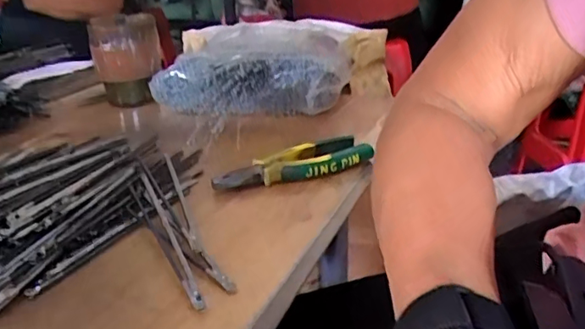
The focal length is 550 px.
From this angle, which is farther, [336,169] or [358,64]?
[358,64]

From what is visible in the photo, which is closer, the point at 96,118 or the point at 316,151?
the point at 316,151

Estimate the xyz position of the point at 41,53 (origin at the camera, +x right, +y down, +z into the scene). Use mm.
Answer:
(-458, -202, 1002)

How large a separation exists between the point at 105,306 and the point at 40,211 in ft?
0.338

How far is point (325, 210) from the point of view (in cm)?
46.1

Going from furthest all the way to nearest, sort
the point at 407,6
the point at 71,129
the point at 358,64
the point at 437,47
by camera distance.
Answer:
the point at 407,6
the point at 358,64
the point at 71,129
the point at 437,47

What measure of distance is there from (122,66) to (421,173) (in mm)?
598

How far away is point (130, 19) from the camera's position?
71.3 centimetres

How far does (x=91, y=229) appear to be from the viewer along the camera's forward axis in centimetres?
41.8

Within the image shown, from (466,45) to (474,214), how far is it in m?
0.098

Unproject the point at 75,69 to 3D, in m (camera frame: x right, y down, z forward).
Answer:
(-0.354, -0.154, 0.894)

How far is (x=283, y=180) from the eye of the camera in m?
0.497

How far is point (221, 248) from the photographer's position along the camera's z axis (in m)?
0.405

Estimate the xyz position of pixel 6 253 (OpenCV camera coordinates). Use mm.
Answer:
(-197, 61, 378)

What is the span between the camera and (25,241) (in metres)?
0.383

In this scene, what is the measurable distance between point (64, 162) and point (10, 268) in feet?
0.444

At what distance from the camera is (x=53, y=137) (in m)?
0.657

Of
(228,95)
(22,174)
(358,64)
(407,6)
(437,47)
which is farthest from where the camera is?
(407,6)

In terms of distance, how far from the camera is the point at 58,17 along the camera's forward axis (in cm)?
139.1

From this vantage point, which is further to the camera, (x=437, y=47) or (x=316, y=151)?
(x=316, y=151)

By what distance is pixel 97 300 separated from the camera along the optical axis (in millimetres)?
351

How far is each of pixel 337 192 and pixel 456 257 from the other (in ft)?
0.873
